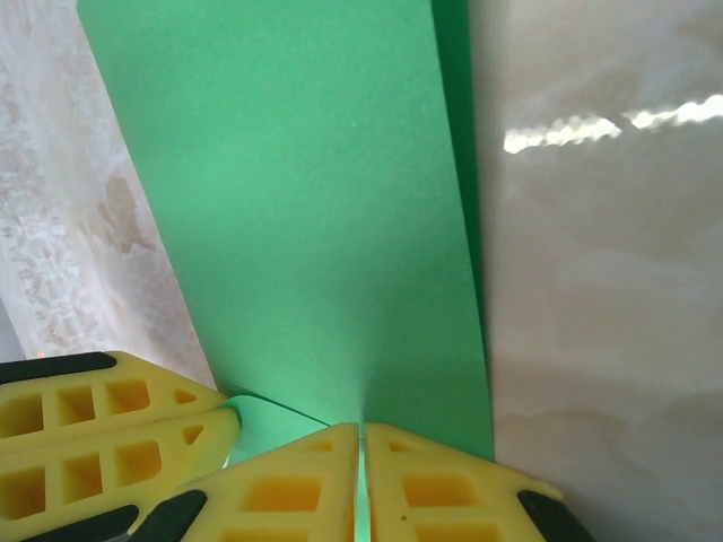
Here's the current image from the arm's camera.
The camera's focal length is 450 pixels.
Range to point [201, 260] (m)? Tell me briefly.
In camera coordinates, point [201, 260] has a depth of 0.118 m.

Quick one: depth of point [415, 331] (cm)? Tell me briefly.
The camera sees point [415, 331] at a depth of 7.3 cm.

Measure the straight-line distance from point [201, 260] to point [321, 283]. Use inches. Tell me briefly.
In the real scene, point [201, 260] and point [321, 283] are separated by 1.9 in, point to point.

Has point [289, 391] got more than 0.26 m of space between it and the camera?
nope

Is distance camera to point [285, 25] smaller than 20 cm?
yep

